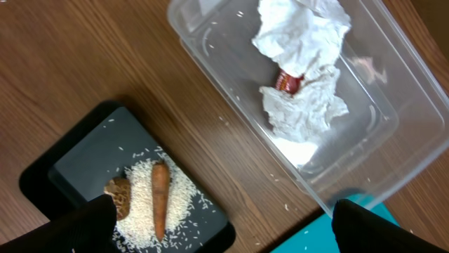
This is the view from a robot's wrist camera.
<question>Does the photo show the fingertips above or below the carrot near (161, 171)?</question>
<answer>In the photo, the fingertips are below the carrot near (161, 171).</answer>
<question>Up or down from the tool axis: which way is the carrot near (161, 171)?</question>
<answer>Move down.</answer>
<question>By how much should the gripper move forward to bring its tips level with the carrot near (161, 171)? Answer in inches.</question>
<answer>The carrot near (161, 171) is 7.7 in ahead.</answer>
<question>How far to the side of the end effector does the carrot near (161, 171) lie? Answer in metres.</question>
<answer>I'd say 0.090 m to the left.</answer>
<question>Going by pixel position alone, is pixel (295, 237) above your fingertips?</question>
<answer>No.</answer>
